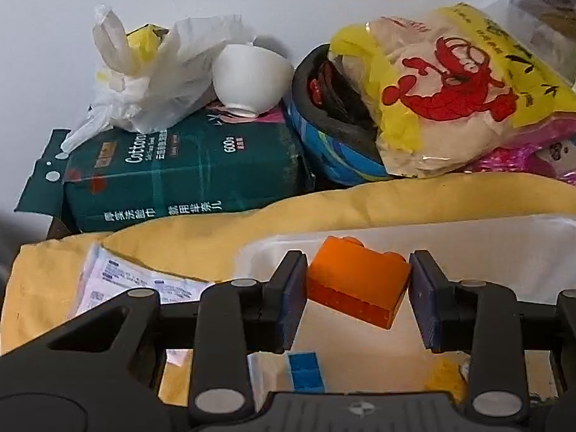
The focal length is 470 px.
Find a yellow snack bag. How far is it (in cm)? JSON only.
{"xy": [458, 94], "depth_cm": 44.7}
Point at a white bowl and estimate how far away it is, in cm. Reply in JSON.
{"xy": [250, 78], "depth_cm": 51.7}
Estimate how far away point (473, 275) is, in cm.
35.8
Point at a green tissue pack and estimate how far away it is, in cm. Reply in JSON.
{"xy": [182, 168], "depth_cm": 46.4}
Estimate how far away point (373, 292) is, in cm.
13.2
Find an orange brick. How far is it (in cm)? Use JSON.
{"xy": [358, 283], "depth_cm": 13.4}
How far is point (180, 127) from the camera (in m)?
0.526
